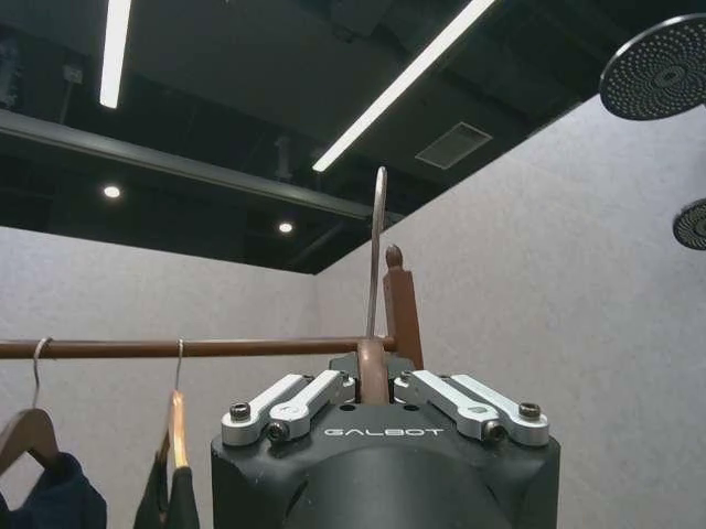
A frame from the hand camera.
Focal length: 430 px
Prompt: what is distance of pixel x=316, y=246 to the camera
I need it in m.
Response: 5.910 m.

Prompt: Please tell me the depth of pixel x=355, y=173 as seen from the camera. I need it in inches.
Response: 199.0 in.

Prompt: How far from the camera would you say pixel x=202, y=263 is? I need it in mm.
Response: 2320 mm.

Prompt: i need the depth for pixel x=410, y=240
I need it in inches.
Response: 78.0 in.

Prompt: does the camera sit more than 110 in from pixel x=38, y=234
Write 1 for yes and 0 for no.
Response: 0

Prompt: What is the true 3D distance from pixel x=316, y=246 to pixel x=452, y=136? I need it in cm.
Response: 253.4 cm.

